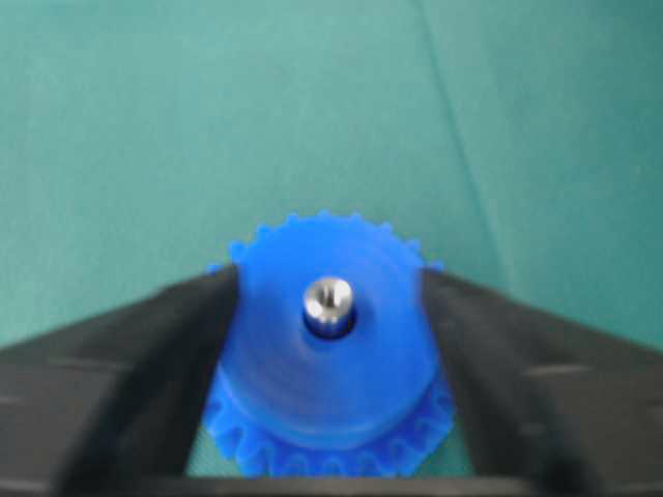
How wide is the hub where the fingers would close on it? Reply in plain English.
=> In reality, the hub is 1.2cm wide.
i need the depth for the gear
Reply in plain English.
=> The range from the camera to the gear is 16.2cm.
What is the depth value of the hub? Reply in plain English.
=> The picture puts the hub at a depth of 16.8cm.
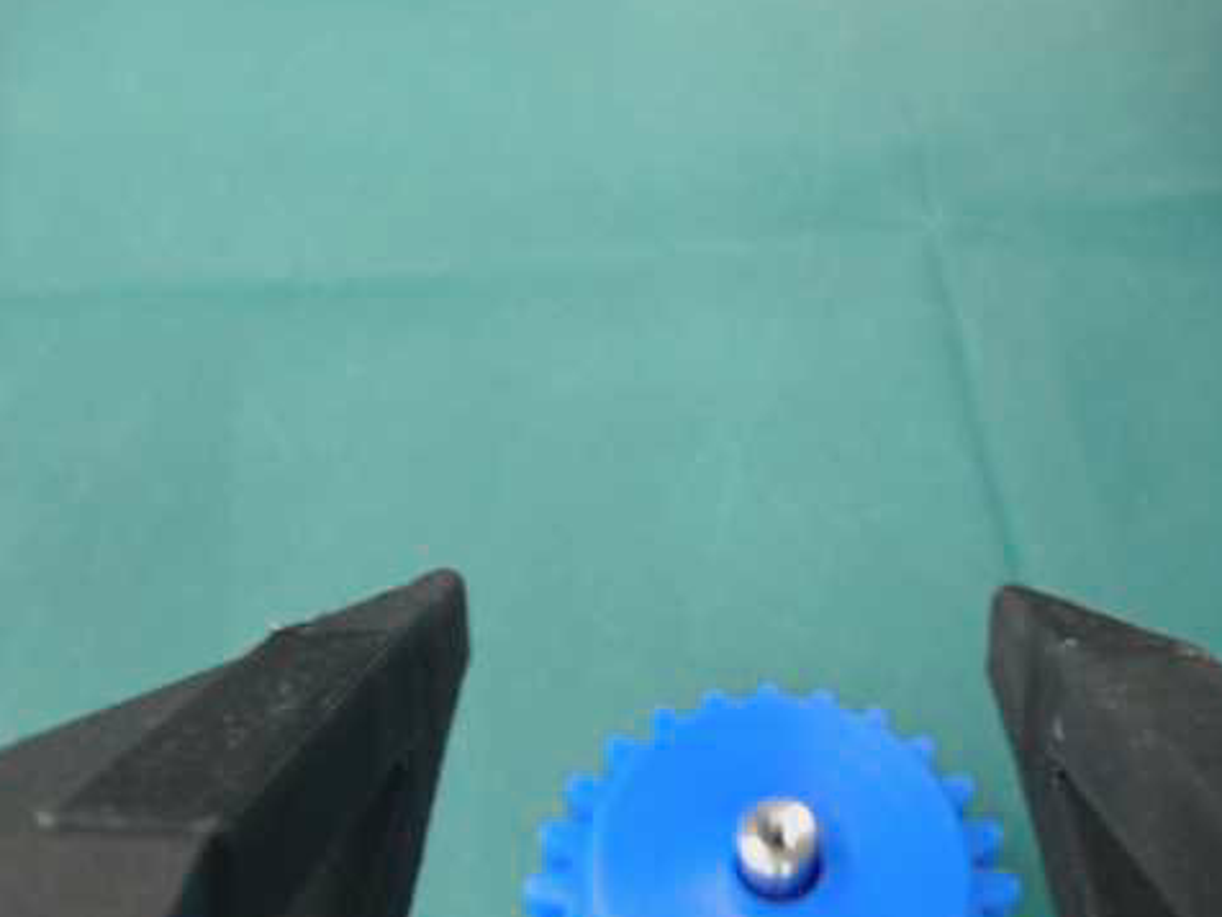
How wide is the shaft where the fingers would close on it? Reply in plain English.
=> In reality, the shaft is 1.3cm wide.
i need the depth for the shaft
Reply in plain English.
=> The range from the camera to the shaft is 25.1cm.
